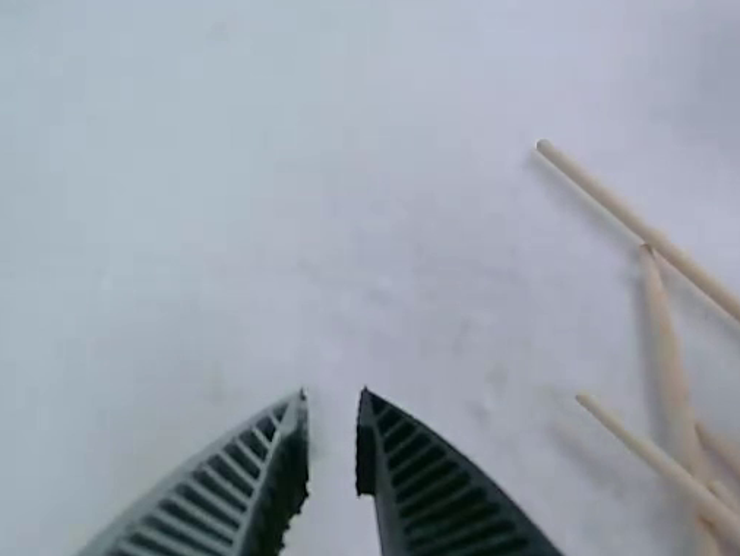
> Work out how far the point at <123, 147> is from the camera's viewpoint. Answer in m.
0.275 meters
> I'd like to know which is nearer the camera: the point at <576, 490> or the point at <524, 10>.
The point at <576, 490>
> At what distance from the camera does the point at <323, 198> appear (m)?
0.240 meters
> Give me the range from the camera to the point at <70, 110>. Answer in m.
0.295 meters
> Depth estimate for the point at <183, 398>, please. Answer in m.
0.212 meters
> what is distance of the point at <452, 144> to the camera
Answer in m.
0.240 meters
